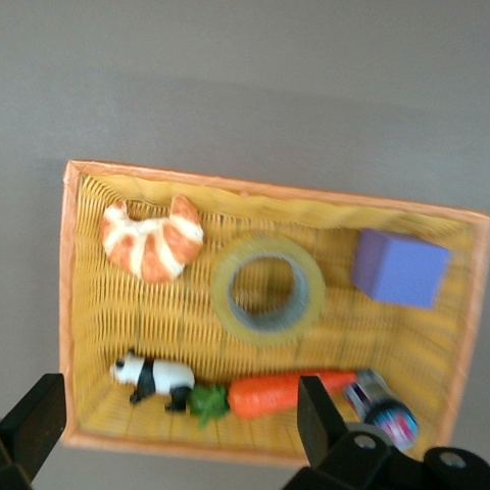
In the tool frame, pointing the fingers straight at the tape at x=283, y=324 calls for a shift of 8.9 cm to the right and 3.5 cm down.
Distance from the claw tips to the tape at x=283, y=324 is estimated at 25.7 cm.
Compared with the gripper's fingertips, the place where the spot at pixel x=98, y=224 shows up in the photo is higher.
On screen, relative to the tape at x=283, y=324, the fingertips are lower.
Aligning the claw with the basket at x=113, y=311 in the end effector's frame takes 9.2 cm to the left and 3.0 cm down.
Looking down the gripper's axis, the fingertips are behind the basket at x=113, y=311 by 26.8 cm.
